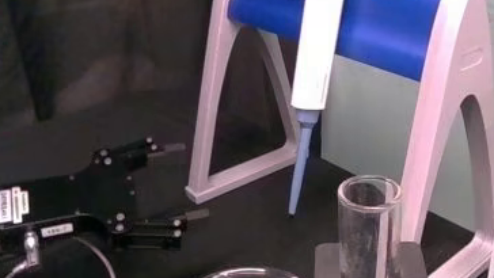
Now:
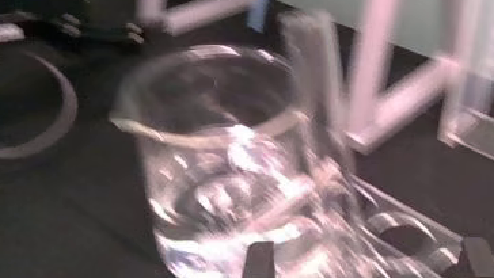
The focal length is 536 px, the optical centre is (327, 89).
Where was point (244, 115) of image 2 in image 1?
out of view
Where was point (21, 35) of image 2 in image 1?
[71, 229]
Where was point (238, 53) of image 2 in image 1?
[268, 273]
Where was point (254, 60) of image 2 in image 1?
out of view
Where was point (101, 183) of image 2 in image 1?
out of view
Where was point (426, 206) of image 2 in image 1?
out of view
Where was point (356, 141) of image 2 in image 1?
out of view
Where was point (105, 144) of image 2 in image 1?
out of view
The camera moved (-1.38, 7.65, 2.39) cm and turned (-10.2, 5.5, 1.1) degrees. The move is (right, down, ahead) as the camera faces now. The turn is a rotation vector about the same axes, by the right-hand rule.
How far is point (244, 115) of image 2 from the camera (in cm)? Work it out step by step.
Match in image 1: out of view, so can't triangulate
Estimated depth ≈ 33.4 cm
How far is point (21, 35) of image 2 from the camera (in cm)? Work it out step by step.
Match in image 1: (71, 229)
Lens distortion: small
With the camera's turn undone = (71, 229) rotated by (10.2, -5.5, -1.1) degrees = (16, 141)
Shift in y = 141 - 35 = 106 px
Pixels from centre = 141 - 89 = 52 px
Depth = (focal length · move down - pixels from centre · move ahead) / shift = (536 · 7.65 - 52 · 2.39) / 106 = (4100.4 - 124.28) / 106 = 3976.12 / 106 = 37.5 cm
